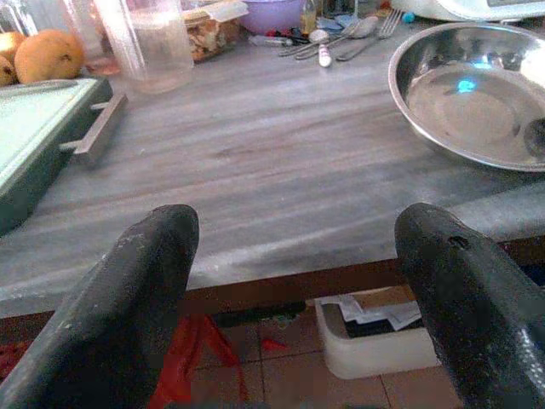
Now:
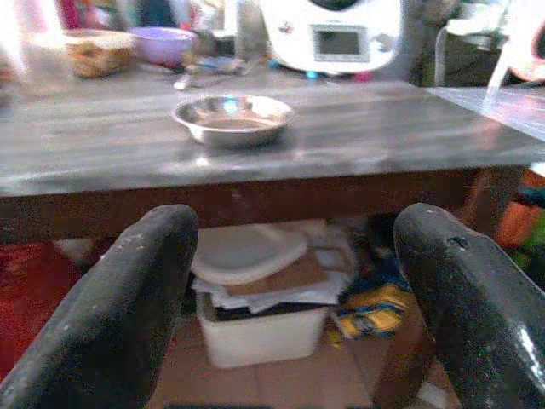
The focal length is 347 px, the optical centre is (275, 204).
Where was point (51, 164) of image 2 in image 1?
[251, 222]
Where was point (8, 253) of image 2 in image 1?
hidden
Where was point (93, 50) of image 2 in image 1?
[200, 25]
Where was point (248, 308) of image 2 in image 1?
[385, 321]
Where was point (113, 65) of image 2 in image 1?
[223, 42]
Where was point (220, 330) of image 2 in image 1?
[350, 346]
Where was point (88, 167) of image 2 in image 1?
[314, 225]
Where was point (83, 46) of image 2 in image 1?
[191, 21]
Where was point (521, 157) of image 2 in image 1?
out of view
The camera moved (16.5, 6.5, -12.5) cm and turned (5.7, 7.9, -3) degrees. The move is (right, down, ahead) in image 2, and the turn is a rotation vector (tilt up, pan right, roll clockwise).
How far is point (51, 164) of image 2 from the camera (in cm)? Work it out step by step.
Match in image 1: (251, 222)
Lens distortion: small
Without the rotation = (251, 222) rotated by (-5.7, -7.9, 3) degrees = (200, 255)
Shift in x = 200 - 51 = 149 px
Pixels from centre = 200 - 275 = -75 px
Depth = (focal length * move right - pixels from centre * move ahead) / shift = (347 * 16.5 - (-75) * (-12.5)) / 149 = (5725.5 - 937.5) / 149 = 4788 / 149 = 32.1 cm
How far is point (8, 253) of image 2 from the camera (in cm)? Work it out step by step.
Match in image 1: hidden, so can't triangulate
Depth ≈ 56.7 cm
